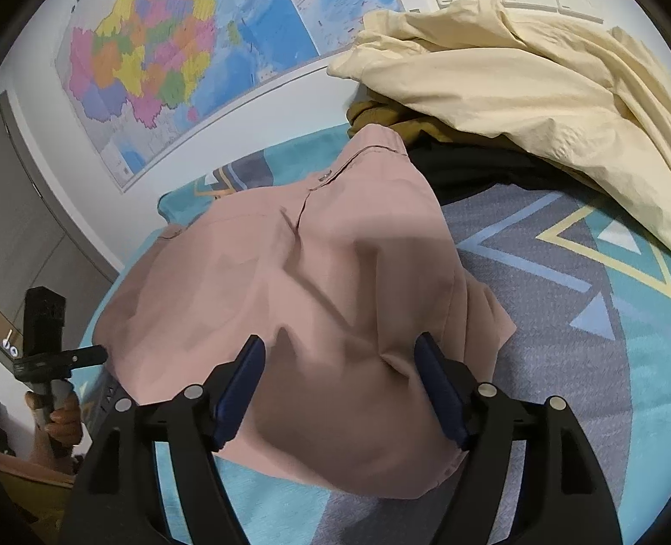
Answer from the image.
### How far is it from the surface at (521, 351) over to the surface at (163, 203)?
784 millimeters

### How far is the surface at (521, 351) from me, looking through this camera?
113 millimeters

### Between the surface at (300, 98) and the surface at (166, 126), which is nearer the lens?
The surface at (300, 98)

### depth from camera for the surface at (295, 406)
110 millimeters

### The surface at (150, 355) farther than the surface at (493, 111) by?
32 millimeters

